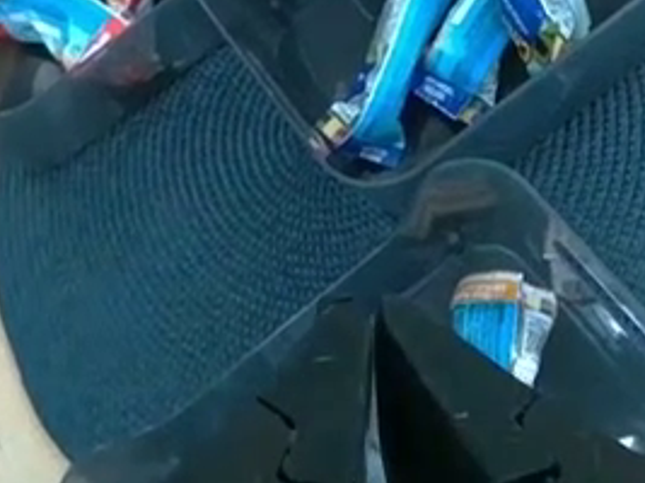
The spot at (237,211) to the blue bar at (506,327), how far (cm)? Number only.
13.7

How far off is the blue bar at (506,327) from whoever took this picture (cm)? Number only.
29.4

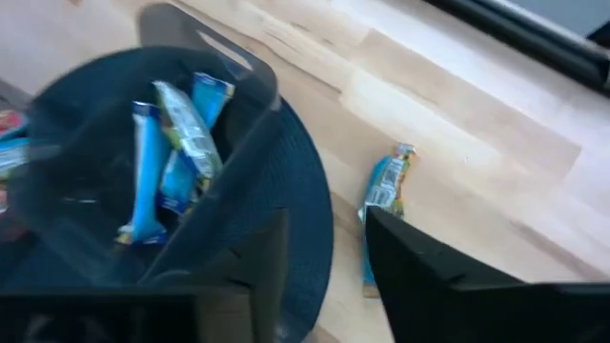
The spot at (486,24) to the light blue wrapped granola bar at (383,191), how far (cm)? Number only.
19.3

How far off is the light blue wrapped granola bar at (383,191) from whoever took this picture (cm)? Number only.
26.3

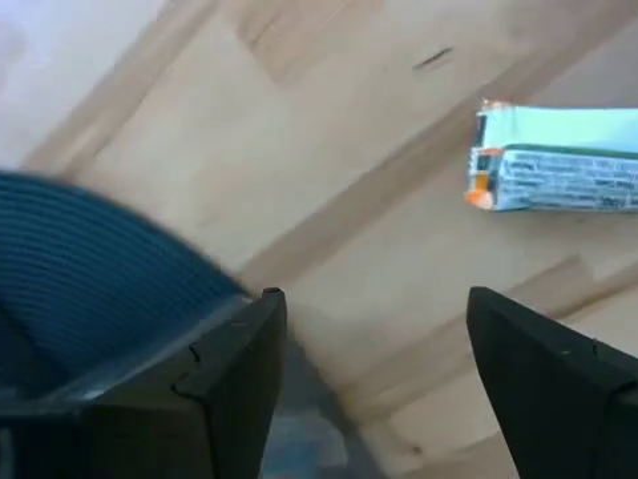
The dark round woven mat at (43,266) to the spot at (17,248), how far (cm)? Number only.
1.6

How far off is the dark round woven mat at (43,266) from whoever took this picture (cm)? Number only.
23.3

